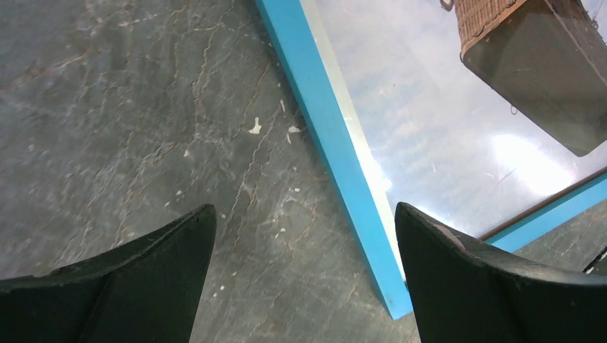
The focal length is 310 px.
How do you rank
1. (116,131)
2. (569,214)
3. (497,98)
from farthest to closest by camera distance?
(569,214), (497,98), (116,131)

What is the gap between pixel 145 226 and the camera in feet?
0.645

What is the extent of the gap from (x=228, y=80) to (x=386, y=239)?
0.156 metres

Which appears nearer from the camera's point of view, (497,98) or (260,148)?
(260,148)

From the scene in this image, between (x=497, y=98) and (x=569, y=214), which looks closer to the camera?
(x=497, y=98)

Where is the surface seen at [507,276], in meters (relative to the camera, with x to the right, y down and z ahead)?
(0.043, 0.022, 0.066)

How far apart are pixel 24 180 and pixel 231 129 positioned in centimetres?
11.8

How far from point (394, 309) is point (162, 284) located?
0.200m

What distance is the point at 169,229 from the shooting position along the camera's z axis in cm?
10.8

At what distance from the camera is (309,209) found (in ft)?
0.731

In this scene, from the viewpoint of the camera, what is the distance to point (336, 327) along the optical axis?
257mm

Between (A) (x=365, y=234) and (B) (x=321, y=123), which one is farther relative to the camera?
(A) (x=365, y=234)

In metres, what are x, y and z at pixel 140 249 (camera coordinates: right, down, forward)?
(-0.049, 0.023, 0.090)

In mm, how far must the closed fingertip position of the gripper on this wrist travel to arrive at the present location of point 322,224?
83

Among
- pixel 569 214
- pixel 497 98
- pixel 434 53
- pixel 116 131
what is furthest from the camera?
pixel 569 214

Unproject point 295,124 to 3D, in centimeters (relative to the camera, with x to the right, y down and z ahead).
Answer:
(-0.8, -3.2, 20.5)

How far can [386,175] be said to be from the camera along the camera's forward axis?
0.725 feet

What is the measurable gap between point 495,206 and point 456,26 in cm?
14.7

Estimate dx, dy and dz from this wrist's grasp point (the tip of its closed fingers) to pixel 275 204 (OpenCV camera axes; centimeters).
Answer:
(-2.1, 0.3, 6.6)

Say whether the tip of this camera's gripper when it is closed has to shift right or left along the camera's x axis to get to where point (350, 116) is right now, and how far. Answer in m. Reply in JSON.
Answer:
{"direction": "right", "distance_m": 0.029}

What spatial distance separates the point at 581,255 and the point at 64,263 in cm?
45.3

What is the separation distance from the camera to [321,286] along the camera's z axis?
9.57 inches

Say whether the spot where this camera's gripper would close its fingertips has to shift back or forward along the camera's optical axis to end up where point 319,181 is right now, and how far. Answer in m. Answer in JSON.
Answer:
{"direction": "forward", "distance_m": 0.070}

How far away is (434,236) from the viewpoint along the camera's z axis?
102 mm

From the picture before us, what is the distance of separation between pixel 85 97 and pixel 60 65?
0.75 inches

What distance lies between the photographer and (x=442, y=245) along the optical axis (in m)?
0.096

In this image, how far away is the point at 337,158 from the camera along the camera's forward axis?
207mm
